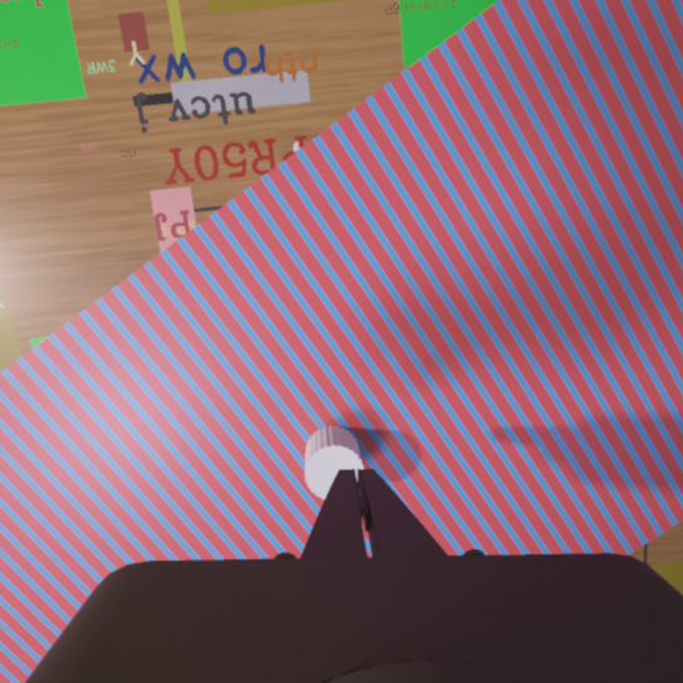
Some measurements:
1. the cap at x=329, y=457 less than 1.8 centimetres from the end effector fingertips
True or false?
False
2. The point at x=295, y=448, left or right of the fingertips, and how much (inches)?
0.9 inches to the left
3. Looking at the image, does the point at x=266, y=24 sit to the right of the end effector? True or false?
False
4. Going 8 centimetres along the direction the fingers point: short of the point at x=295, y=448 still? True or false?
False
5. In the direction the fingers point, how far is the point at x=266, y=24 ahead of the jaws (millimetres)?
49 millimetres
